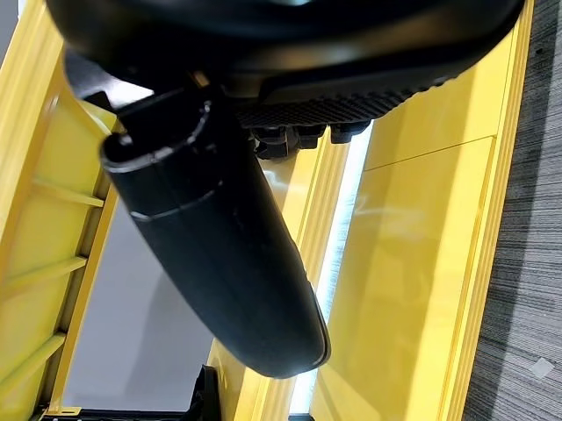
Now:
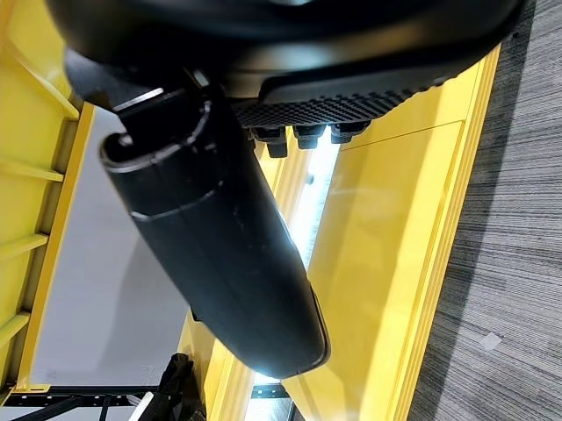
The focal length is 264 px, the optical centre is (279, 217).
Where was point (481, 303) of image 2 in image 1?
[528, 326]
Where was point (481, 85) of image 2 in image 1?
[510, 100]
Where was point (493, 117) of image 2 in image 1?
[523, 132]
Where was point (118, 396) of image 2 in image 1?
out of view
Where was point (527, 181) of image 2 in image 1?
out of view
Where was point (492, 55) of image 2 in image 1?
[517, 69]
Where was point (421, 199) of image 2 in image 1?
[454, 216]
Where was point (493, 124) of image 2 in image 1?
[524, 139]
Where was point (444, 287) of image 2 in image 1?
[486, 309]
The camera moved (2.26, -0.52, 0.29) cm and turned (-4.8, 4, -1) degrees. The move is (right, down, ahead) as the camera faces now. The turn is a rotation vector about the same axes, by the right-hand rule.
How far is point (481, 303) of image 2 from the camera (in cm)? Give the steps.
Match in image 1: (528, 326)
Lens distortion: small
With the camera's turn undone = (528, 326) rotated by (4.8, -4, 1) degrees = (487, 299)
Disparity in x = 487 - 481 = 6 px, too small to triangulate
Depth by eye ≈ 64.5 cm
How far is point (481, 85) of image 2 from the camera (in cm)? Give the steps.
Match in image 1: (510, 100)
Lens distortion: small
With the camera's turn undone = (510, 100) rotated by (4.8, -4, 1) degrees = (490, 84)
Disparity in x = 490 - 481 = 9 px, too small to triangulate
Depth by eye ≈ 58.8 cm
